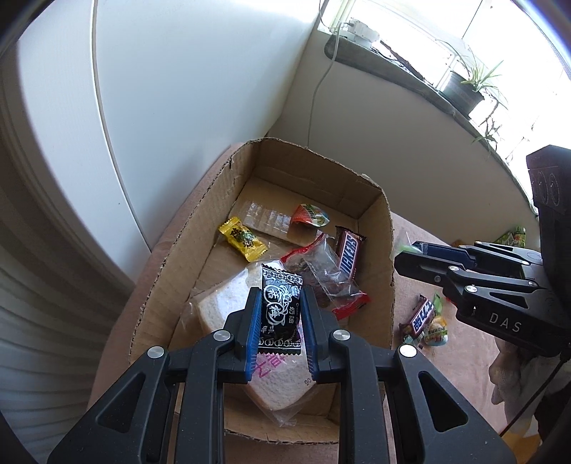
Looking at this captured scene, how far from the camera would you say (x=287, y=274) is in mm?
128

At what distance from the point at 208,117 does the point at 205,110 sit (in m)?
0.014

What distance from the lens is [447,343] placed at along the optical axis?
0.226 meters

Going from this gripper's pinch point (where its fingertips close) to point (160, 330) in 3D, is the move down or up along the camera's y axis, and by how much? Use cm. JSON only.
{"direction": "down", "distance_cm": 3.3}

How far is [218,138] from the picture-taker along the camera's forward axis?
0.864 ft

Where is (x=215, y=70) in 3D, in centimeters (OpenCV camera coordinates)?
(-6.3, -16.1, 16.0)

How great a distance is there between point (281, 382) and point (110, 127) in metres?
0.188

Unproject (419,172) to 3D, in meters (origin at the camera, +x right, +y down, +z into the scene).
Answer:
(0.487, -0.229, 0.642)

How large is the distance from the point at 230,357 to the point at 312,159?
22.2 cm

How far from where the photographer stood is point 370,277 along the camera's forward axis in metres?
0.207

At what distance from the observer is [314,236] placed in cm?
24.6

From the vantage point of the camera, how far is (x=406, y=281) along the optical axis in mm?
259

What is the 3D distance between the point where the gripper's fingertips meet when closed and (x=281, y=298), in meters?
0.015

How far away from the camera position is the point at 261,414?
130 mm

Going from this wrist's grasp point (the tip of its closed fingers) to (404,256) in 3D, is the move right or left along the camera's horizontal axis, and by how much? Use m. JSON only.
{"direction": "right", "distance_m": 0.090}

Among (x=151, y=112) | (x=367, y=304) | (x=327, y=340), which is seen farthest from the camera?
(x=367, y=304)

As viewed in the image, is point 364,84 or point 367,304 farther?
point 364,84

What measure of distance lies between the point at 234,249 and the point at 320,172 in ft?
0.439

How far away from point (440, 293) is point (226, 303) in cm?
31.3

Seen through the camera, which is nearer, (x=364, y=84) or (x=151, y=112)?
(x=151, y=112)

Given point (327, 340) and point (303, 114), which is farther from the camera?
point (303, 114)

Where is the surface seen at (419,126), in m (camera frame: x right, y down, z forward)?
(0.427, -0.345, 0.519)

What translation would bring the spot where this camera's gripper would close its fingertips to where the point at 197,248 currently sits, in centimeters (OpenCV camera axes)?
(-6.9, -2.5, 4.1)

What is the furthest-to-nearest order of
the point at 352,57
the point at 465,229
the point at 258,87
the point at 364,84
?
the point at 465,229
the point at 364,84
the point at 352,57
the point at 258,87

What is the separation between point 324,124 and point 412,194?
1.399ft

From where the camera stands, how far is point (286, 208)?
25.7cm

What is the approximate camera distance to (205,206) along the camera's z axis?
0.170 metres
